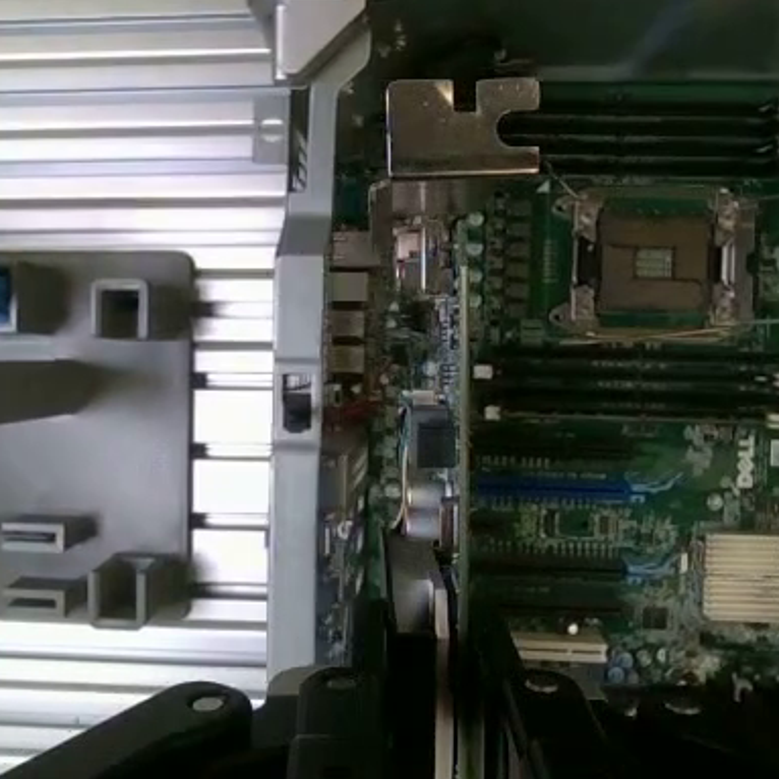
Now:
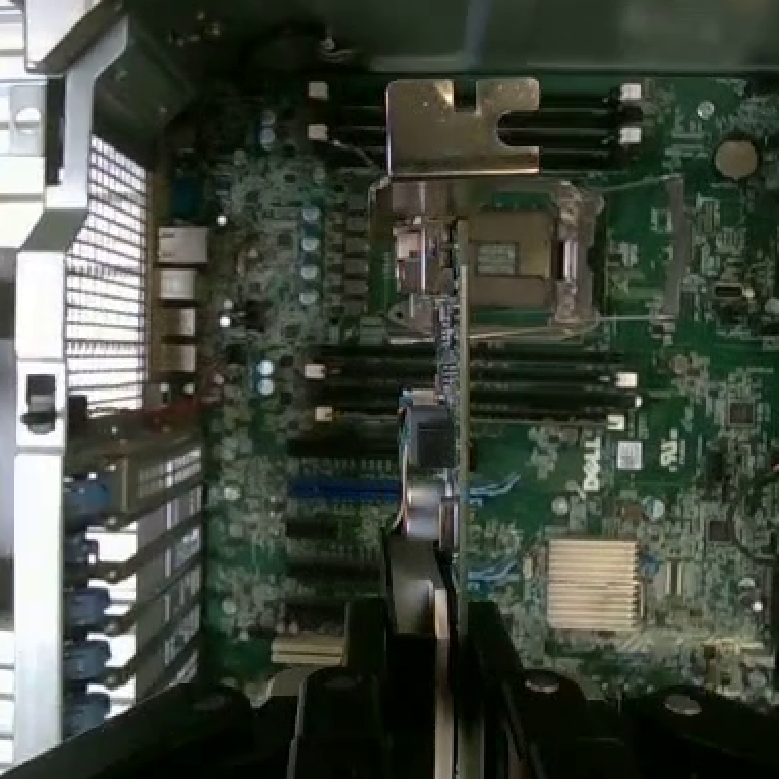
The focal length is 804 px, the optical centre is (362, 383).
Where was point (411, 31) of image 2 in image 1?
[589, 44]
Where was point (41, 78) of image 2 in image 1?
[286, 89]
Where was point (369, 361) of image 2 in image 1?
[531, 361]
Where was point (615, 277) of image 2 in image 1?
[769, 281]
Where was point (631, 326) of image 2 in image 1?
out of view
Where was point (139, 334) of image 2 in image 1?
[321, 335]
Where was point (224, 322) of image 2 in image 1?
[390, 324]
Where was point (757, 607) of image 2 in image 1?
out of view
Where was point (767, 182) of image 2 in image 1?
out of view
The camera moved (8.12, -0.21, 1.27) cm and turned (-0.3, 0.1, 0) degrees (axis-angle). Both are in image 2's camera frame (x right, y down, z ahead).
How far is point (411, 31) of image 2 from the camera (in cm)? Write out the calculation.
In image 1: (589, 44)
Lens distortion: small
Without the rotation = (589, 44) rotated by (0.3, -0.1, 0) degrees = (588, 39)
Disparity in x = 588 − 411 = 177 px
Pixels from centre = 588 − 362 = 226 px
Depth = (focal length × move right − pixels from centre × move ahead) / disparity = (804 × 8.12 − 226 × 1.27) / 177 = (6528.48 − 287.02) / 177 = 6241.46 / 177 = 35.3 cm
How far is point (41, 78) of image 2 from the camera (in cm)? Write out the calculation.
In image 1: (286, 89)
Lens distortion: small
Without the rotation = (286, 89) rotated by (0.3, -0.1, 0) degrees = (284, 84)
Disparity in x = 284 − 41 = 243 px
Pixels from centre = 284 − 362 = -78 px
Depth = (focal length × move right − pixels from centre × move ahead) / disparity = (804 × 8.12 − (-78) × 1.27) / 243 = (6528.48 − (-99.06)) / 243 = 6627.54 / 243 = 27.3 cm
